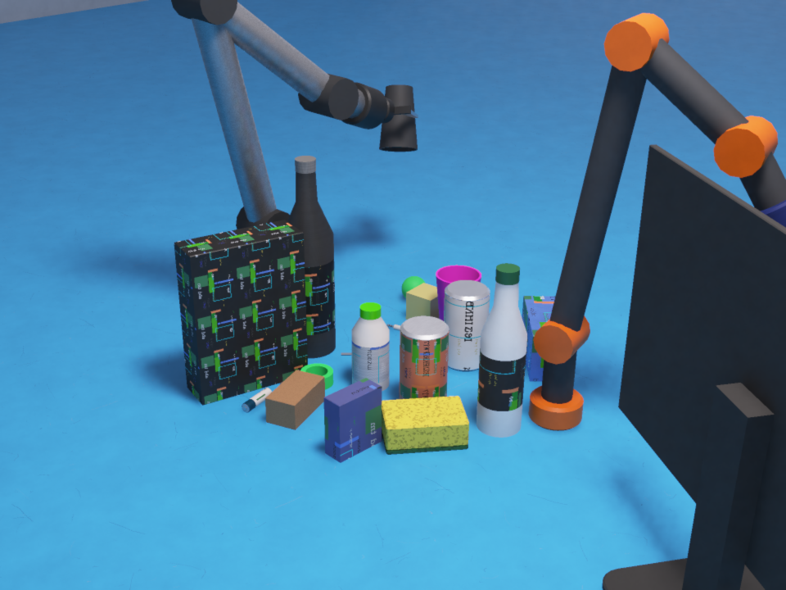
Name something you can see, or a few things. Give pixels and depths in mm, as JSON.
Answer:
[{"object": "can", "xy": [423, 358], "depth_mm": 1346}, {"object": "cup", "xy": [399, 124], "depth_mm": 1690}]

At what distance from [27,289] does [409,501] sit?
0.876 meters

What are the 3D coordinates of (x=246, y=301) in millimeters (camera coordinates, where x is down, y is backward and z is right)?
(9, -1381, -199)

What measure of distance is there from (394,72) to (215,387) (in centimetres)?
202.9

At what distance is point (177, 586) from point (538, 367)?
61.8cm

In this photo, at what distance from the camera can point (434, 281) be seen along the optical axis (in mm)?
1786

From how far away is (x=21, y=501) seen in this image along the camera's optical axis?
1.207 meters

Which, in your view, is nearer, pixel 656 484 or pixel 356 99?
pixel 656 484

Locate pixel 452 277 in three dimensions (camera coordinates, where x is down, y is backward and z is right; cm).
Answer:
(-2.8, -158.9, 9.3)

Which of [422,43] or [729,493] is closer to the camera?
[729,493]

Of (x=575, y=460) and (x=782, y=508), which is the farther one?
(x=575, y=460)

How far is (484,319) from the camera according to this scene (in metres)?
1.467

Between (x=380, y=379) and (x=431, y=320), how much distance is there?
0.125 meters

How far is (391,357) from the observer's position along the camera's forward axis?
1534 millimetres

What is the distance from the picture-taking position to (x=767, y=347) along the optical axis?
2.861 ft

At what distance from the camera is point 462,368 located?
4.890ft

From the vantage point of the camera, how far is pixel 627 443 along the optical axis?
1328mm

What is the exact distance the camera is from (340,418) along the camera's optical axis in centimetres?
125.4
